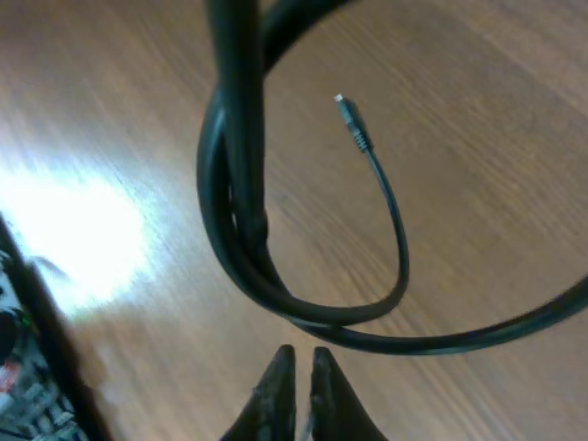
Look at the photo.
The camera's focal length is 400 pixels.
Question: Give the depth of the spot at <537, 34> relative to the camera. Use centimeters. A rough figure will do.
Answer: 39

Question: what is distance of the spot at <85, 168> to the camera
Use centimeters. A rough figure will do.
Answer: 54

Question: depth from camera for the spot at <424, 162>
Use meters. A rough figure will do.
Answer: 0.40

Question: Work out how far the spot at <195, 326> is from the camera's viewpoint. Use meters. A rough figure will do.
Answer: 0.44

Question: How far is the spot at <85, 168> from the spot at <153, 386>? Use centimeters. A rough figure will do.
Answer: 30

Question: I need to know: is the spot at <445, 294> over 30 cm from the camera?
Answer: yes

